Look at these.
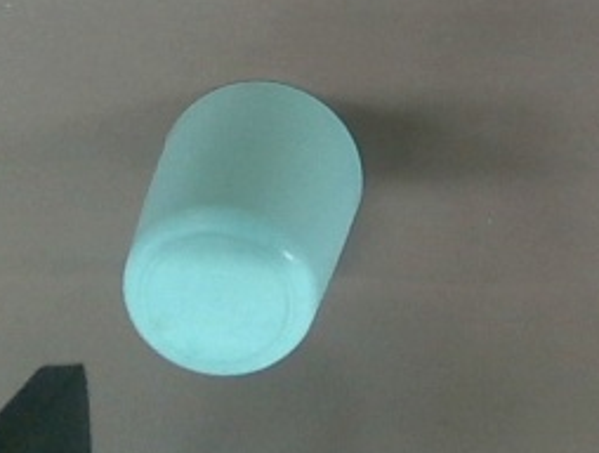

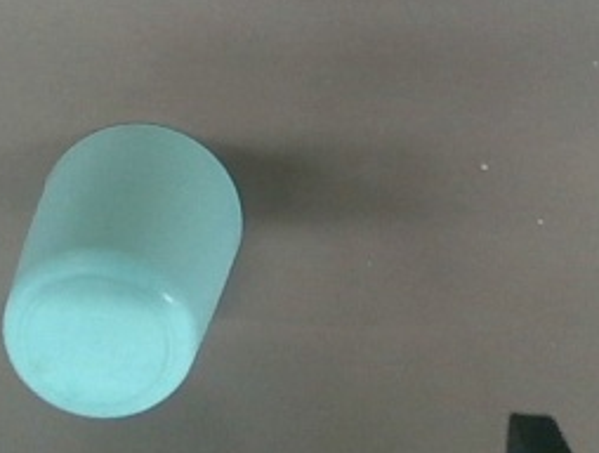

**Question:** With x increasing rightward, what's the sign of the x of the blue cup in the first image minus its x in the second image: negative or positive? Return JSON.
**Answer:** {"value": "positive"}

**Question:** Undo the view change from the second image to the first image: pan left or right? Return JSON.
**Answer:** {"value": "right"}

